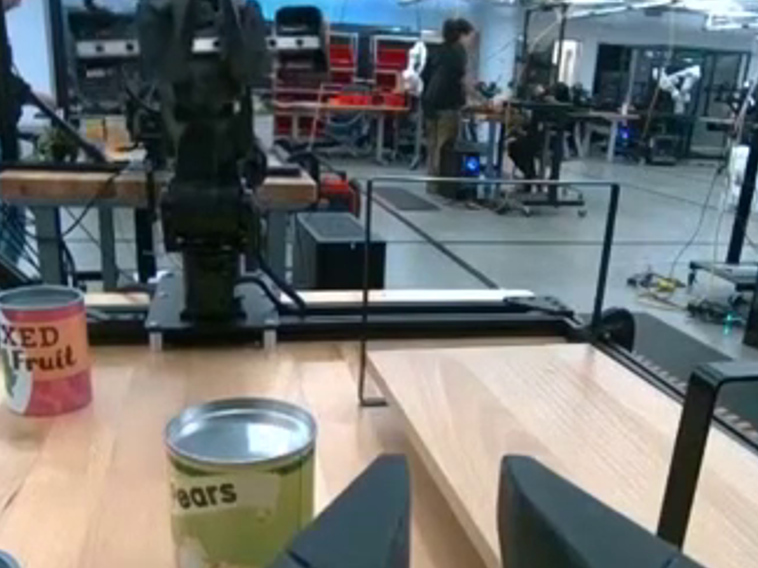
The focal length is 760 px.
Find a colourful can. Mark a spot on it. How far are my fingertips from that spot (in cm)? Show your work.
Where the fingertips would meet: at (457, 500), depth ≈ 10.9 cm
Colourful can: at (40, 312), depth ≈ 54.2 cm
Ahead = object depth − fingertip depth = 54.2 − 10.9 = 43.3 cm
Right of the fingertips ≈ -25.8 cm
Down from the fingertips ≈ -6.1 cm
Distance = √(ahead² + right² + down²) = √(43.3² + (-25.8)² + (-6.1)²) = 50.8 cm
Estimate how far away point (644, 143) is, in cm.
447.0
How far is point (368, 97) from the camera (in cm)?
426.0
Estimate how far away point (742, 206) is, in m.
4.085
